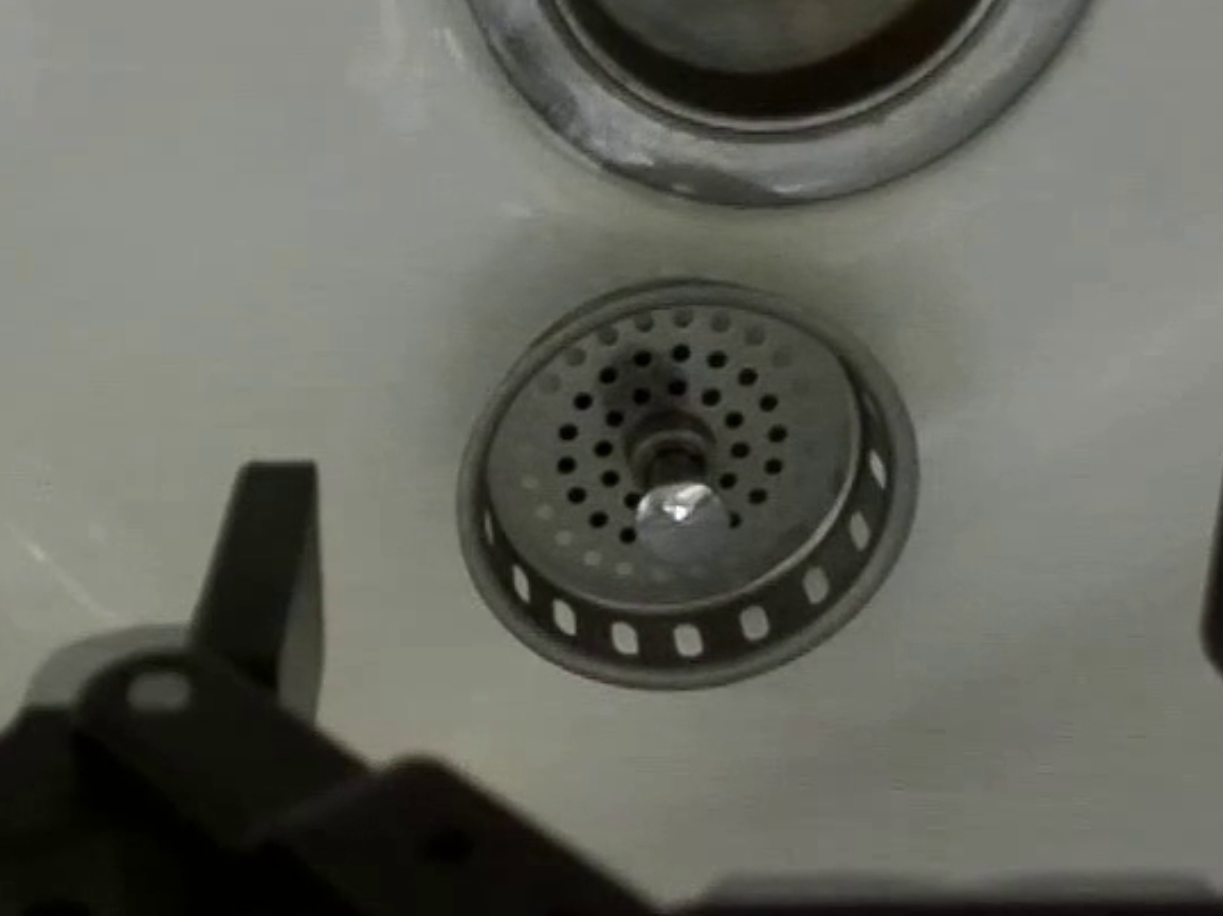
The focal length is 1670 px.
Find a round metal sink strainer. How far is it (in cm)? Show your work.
Location: (691, 463)
Opposite edges: (504, 387), (868, 595)
Apparent size = sqrt((868 - 504)^2 + (595 - 387)^2) = 419 px
Actual size ≈ 8.0 cm
Distance = focal length * actual size / apparent size = 1670 * 8.0 / 419 = 31.9 cm
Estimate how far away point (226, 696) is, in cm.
11.4
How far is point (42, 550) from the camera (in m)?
0.346
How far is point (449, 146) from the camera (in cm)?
30.9
